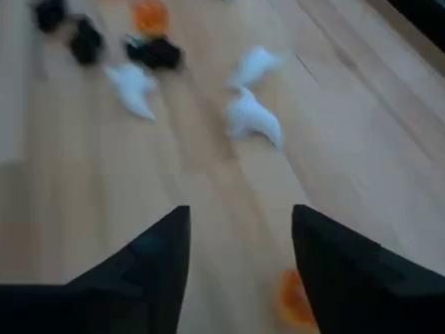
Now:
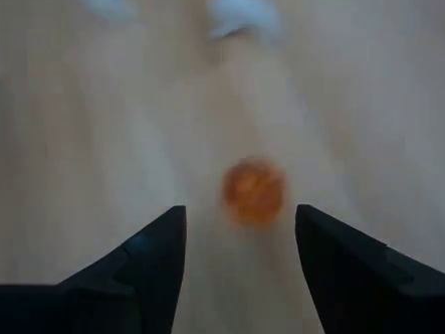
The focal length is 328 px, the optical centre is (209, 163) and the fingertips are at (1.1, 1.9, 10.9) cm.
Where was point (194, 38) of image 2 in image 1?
[208, 135]
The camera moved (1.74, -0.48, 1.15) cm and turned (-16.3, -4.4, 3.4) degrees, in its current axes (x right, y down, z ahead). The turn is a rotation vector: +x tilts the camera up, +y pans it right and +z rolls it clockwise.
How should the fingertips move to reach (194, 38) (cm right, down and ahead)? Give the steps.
In image 1: (208, 135)
Lens distortion: small
With the camera's turn undone = (208, 135) rotated by (16.3, 4.4, -3.4) degrees = (229, 35)
Shift in x = 229 - 194 = 35 px
Pixels from centre = 229 - 209 = 20 px
Depth = (focal length * move right - pixels from centre * move ahead) / shift = (328 * 1.74 - 20 * 1.15) / 35 = (570.72 - 23) / 35 = 547.72 / 35 = 15.6 cm
Right of the camera = (x - centre x) * depth / focal length = (194 - 209) * 15.6 / 328 = -0.7 cm
Down from the camera = (y - centre y) * depth / focal length = (38 - 163) * 15.6 / 328 = -5.9 cm
From the fingertips = (right, down, depth) - fingertips = (-0.7, -5.9, 15.6) - (1.1, 1.9, 10.9) = (-1.8, -7.8, 4.7) cm
Would closing now pinch that exact spot? no
